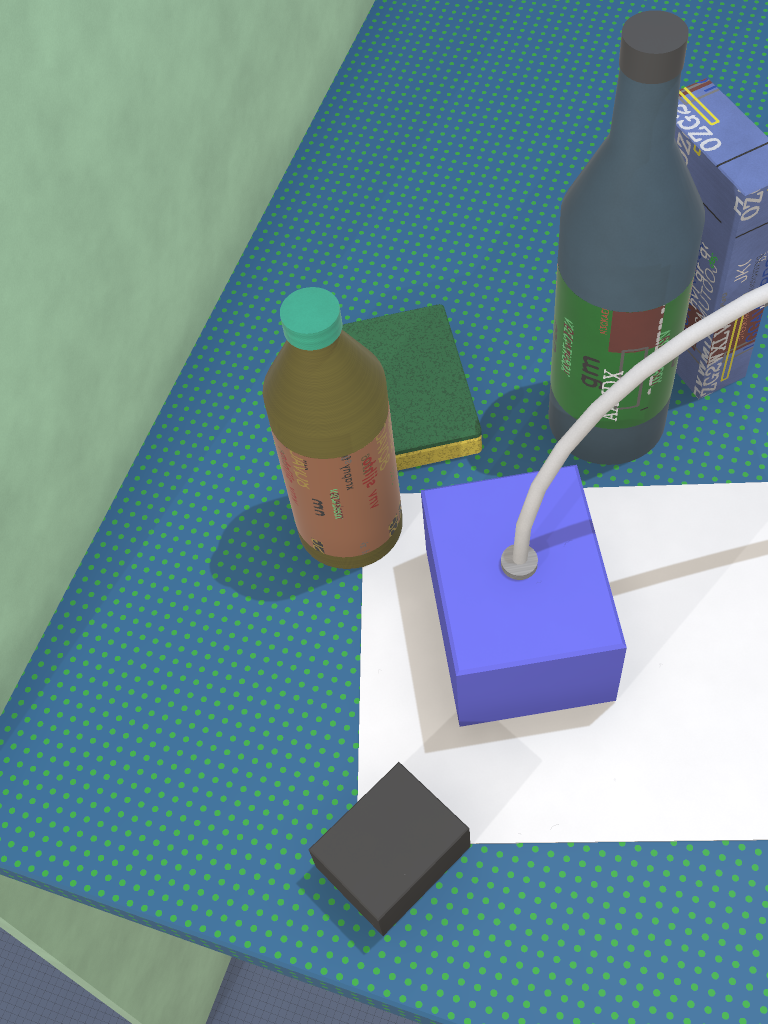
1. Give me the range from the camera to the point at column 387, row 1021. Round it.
135 cm.
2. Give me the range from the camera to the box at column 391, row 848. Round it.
67 cm.
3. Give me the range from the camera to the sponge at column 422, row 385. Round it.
83 cm.
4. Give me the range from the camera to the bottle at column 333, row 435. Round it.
67 cm.
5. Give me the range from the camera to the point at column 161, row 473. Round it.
84 cm.
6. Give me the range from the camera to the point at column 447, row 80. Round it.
102 cm.
